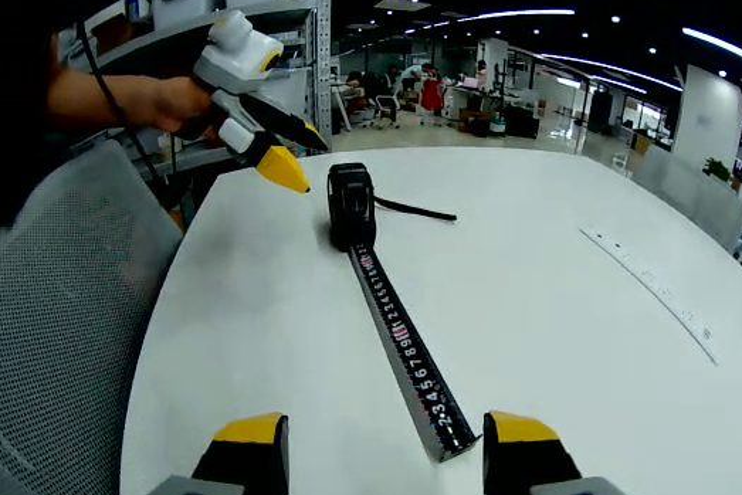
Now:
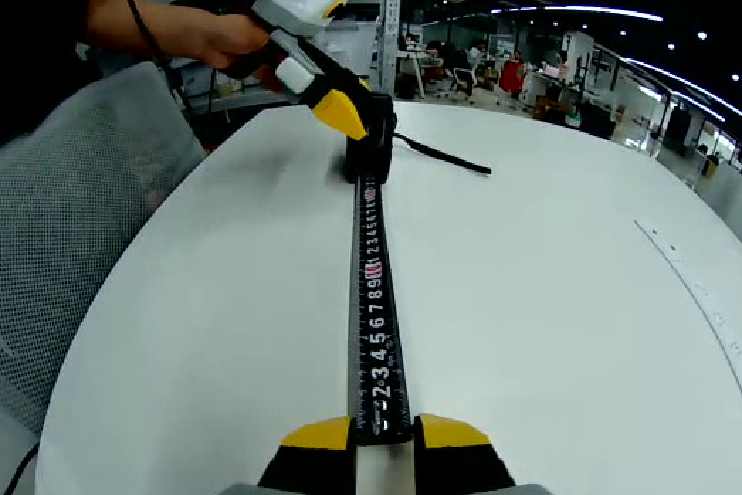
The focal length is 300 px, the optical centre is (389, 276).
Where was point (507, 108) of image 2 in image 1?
[432, 126]
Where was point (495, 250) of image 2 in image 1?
[480, 290]
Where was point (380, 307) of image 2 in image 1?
[419, 360]
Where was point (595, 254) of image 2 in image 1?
[555, 272]
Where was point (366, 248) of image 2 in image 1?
[386, 314]
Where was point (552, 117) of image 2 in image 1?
[477, 127]
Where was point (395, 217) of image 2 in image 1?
[393, 280]
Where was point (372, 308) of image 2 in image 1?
[413, 363]
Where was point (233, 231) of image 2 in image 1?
[250, 315]
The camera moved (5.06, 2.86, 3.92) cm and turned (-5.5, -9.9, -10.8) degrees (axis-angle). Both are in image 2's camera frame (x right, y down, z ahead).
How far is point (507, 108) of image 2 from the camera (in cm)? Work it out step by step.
In image 1: (432, 126)
Lens distortion: too large to triangulate
Depth ≈ 381.0 cm
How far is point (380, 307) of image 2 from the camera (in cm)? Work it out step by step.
In image 1: (419, 360)
Lens distortion: small
Corrected for the turn = (419, 360) rotated by (5.5, 9.9, 10.8) degrees = (457, 341)
Parallax in x = 457 - 380 = 77 px
Pixels from centre = 457 - 389 = 68 px
Depth = (focal length · move right - pixels from centre · move ahead) / parallax = (300 · 5.06 - 68 · 3.92) / 77 = (1518 - 266.56) / 77 = 1251.44 / 77 = 16.3 cm
